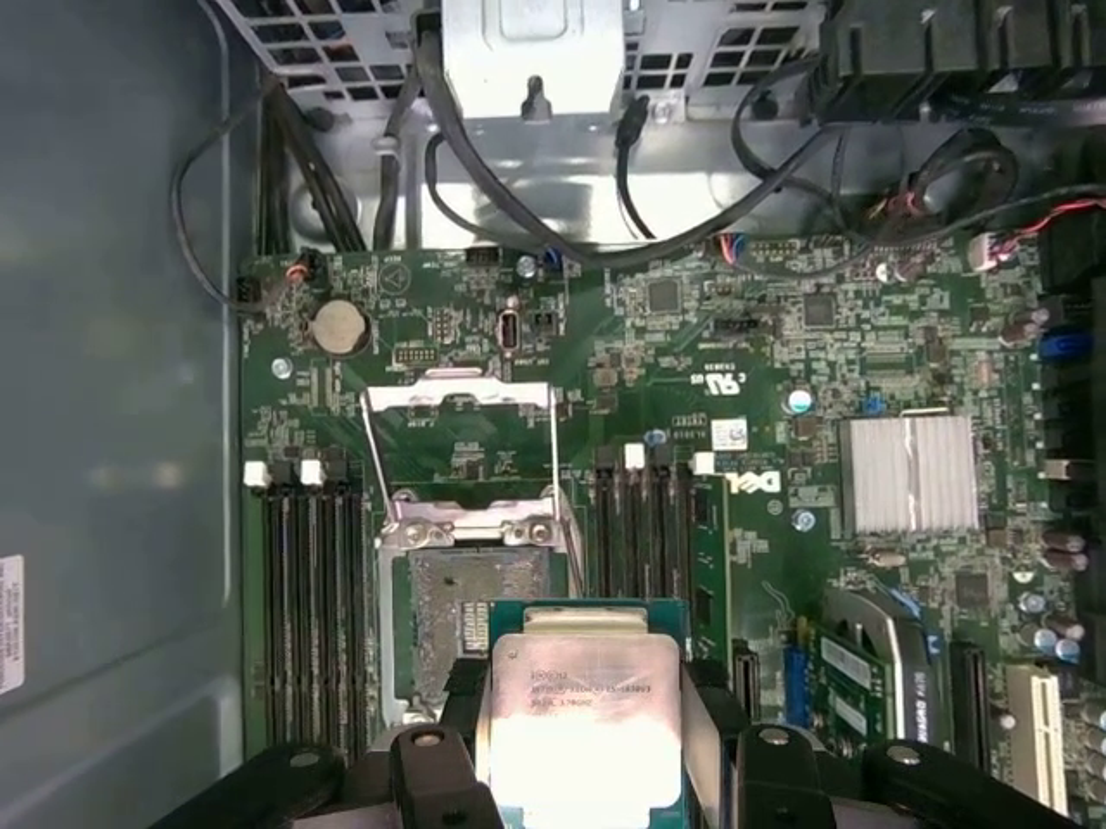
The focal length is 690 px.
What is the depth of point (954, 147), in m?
0.240
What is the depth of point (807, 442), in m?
0.255
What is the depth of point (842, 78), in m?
0.189
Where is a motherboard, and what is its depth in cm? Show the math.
Location: (804, 458)
Opposite edges: (244, 524), (1061, 524)
Apparent size = 1061 - 244 = 817 px
True size ≈ 30.4 cm
Distance = focal length * true size / apparent size = 690 * 30.4 / 817 = 25.7 cm
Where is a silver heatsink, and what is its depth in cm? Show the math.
Location: (908, 465)
Opposite edges: (843, 478), (974, 471)
Apparent size = sqrt((974 - 843)^2 + (478 - 471)^2) = 131 px
True size ≈ 4.6 cm
Distance = focal length * true size / apparent size = 690 * 4.6 / 131 = 24.2 cm
